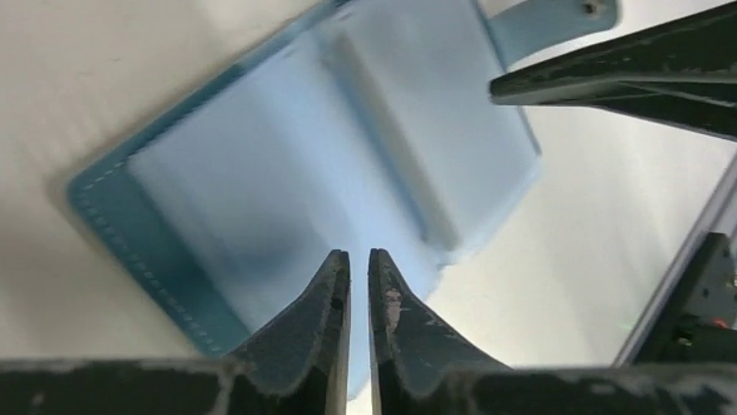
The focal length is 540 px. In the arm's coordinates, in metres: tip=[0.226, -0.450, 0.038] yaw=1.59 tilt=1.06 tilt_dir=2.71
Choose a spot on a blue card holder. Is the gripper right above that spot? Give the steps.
Blue card holder: pixel (344, 148)
Spot straight below the gripper: (306, 255)
Gap right in the image: about 0.007 m
Gap up in the image: about 0.033 m
Image right, in the arm's axes = (cos(yaw), sin(yaw)) = (cos(1.59), sin(1.59)) = (-0.019, 1.000)
Image up, in the arm's axes = (-sin(yaw), cos(yaw)) = (-1.000, -0.019)
Move = gap right * image right + gap up * image up = 0.007 * (-0.019, 1.000) + 0.033 * (-1.000, -0.019) = (-0.033, 0.006) m
Goal = tip + move = (0.226, -0.450) + (-0.033, 0.006) = (0.193, -0.444) m
Length of the move = sqrt((-0.033)^2 + 0.006^2) = 0.034 m
Lined up (within 0.02 m)? 0.034 >= 0.02, so no
